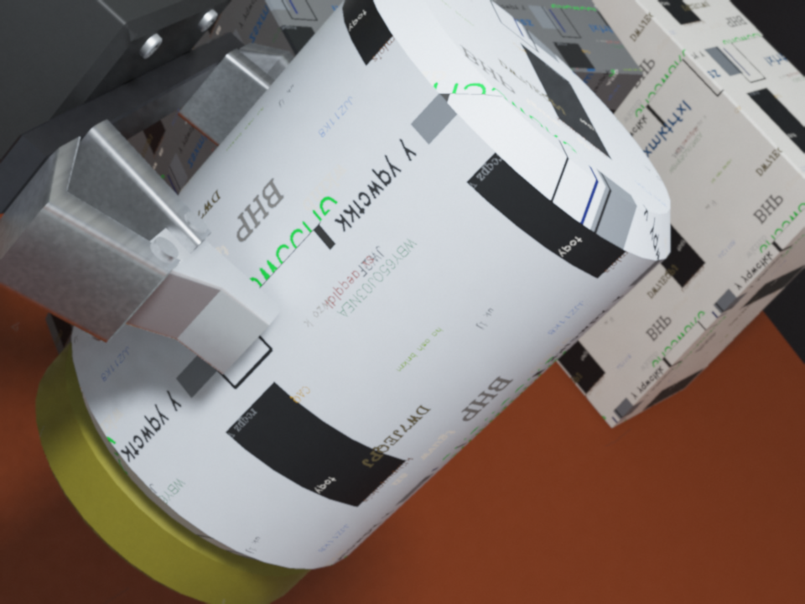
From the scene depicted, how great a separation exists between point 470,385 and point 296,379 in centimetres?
3.2

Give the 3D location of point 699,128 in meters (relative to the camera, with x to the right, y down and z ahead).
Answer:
(0.123, -0.072, 0.574)

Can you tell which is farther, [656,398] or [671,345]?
[656,398]

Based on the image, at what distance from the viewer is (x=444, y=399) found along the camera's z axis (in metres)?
0.255

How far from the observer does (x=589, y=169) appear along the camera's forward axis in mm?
240

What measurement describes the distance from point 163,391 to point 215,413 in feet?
0.037

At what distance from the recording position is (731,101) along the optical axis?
0.561 metres

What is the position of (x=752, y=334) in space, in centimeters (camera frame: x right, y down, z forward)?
(18.9, 1.7, 74.9)

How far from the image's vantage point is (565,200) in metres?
0.234

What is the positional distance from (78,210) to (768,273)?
0.424 m

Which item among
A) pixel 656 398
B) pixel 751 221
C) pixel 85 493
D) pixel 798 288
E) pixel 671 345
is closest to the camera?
pixel 85 493

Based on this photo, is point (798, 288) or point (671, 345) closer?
point (671, 345)

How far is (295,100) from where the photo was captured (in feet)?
0.821

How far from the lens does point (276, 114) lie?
254 mm

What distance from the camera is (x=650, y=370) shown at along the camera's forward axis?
0.622 meters

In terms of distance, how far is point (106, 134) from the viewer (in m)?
0.238

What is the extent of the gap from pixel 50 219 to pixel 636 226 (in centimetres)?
10.1

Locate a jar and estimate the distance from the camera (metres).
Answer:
(389,286), 0.241 metres
